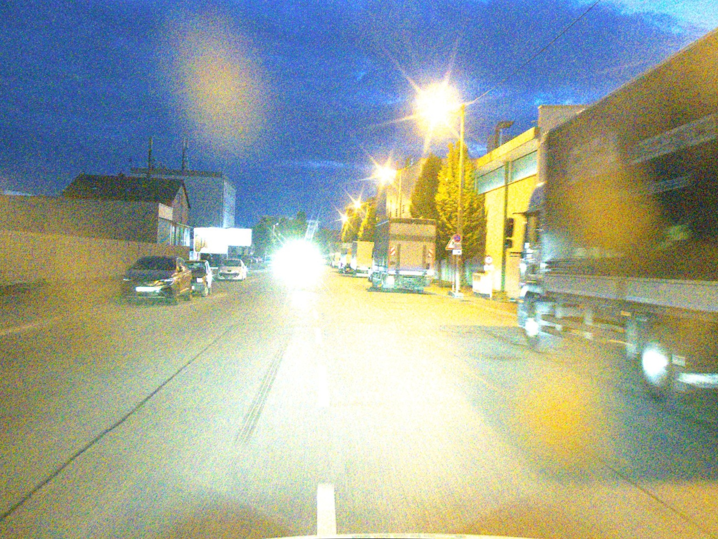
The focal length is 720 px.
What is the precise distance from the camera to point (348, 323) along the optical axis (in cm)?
1806

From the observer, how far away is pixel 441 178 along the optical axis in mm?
44823

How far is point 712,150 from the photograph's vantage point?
24.1ft

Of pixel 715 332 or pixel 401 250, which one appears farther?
pixel 401 250

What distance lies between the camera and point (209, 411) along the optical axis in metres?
7.55

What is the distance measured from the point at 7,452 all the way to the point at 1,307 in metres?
14.2

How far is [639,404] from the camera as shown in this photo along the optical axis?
812cm

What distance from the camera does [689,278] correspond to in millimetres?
7742

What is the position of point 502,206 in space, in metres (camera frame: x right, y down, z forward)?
(8.26, -3.43, 41.41)

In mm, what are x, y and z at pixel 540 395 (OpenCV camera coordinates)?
(2185, 1438, 8663)

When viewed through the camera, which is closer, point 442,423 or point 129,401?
point 442,423

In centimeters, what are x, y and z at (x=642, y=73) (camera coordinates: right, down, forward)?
(353, -233, 896)

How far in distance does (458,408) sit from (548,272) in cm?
572

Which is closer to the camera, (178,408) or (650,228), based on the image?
(178,408)

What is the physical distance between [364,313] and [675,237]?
543 inches

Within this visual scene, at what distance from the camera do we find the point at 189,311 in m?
21.1

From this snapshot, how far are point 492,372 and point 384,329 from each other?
6330 millimetres

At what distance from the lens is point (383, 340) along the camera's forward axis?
1444 centimetres

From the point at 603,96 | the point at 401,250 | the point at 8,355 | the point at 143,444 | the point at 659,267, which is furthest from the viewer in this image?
the point at 401,250

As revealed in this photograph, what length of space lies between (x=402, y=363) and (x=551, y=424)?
4.22m

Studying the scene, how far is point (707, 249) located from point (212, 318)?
13515mm

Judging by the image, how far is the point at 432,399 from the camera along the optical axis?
8.25m

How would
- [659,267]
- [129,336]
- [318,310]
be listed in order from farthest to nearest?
[318,310]
[129,336]
[659,267]
